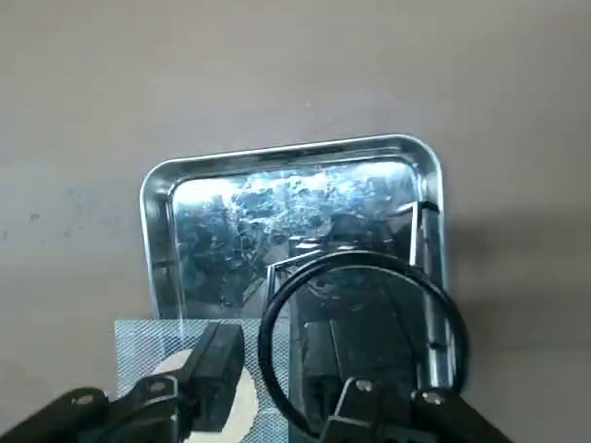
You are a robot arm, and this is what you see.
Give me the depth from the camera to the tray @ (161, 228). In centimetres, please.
It's roughly 28.0 cm from the lens.
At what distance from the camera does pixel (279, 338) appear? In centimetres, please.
I'd say 27.5 cm.
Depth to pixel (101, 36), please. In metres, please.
The depth is 0.285 m.
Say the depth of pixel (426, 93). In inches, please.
I'd say 9.8 in.
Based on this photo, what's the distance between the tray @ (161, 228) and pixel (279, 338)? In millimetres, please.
Just about 119 mm.
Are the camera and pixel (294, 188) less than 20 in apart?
Yep
